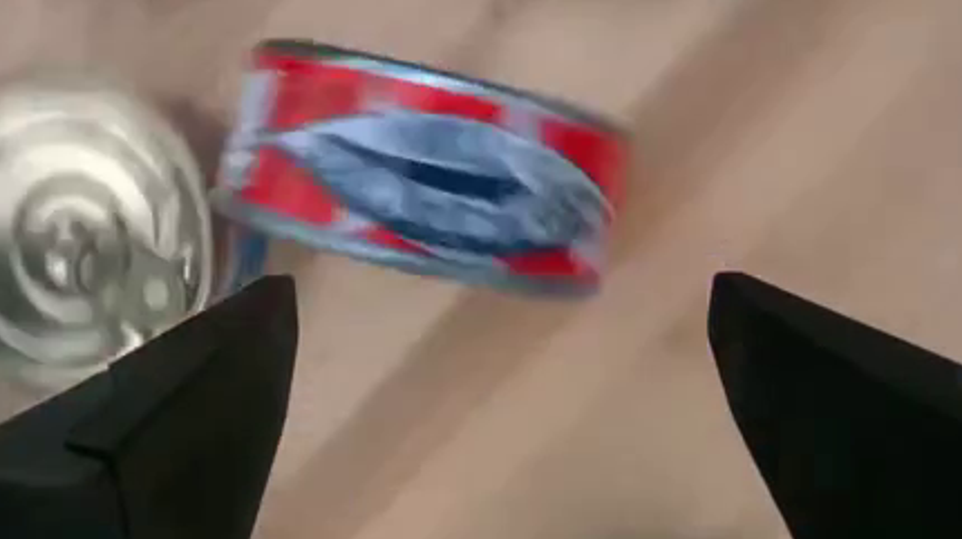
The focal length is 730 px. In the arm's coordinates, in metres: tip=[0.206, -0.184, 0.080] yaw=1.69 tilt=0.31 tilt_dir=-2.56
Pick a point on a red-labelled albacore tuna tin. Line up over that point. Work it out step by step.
Red-labelled albacore tuna tin: at (403, 164)
Where the gripper would land: (499, 283)
Gap right in the picture ≈ -0.017 m
Gap up in the picture ≈ 0.021 m
Picture right, in the arm's axes = (cos(yaw), sin(yaw)) = (cos(1.69), sin(1.69)) = (-0.119, 0.993)
Picture up, in the arm's axes = (-sin(yaw), cos(yaw)) = (-0.993, -0.119)
Move = gap right · picture right + gap up · picture up = -0.017 · (-0.119, 0.993) + 0.021 · (-0.993, -0.119) = (-0.019, -0.019) m
New position = tip + move = (0.206, -0.184) + (-0.019, -0.019) = (0.187, -0.203) m
Distance to move = √((-0.019)² + (-0.019)²) = 0.027 m
Lined up before moving (within 0.02 m)? 0.027 ≥ 0.02, so no
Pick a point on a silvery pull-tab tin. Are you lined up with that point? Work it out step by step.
Silvery pull-tab tin: at (59, 258)
Where the gripper would land: (499, 283)
Gap right in the picture ≈ -0.113 m
Gap up in the picture ≈ -0.006 m (measured parallel to the ground, though from here the point appears above the landing spot)
Picture right, in the arm's axes = (cos(yaw), sin(yaw)) = (cos(1.69), sin(1.69)) = (-0.119, 0.993)
Picture up, in the arm's axes = (-sin(yaw), cos(yaw)) = (-0.993, -0.119)
Move = gap right · picture right + gap up · picture up = -0.113 · (-0.119, 0.993) + (-0.006) · (-0.993, -0.119) = (0.019, -0.111) m
New position = tip + move = (0.206, -0.184) + (0.019, -0.111) = (0.225, -0.295) m
Distance to move = √(0.019² + (-0.111)²) = 0.113 m
Lined up (within 0.02 m)? 0.113 ≥ 0.02, so no
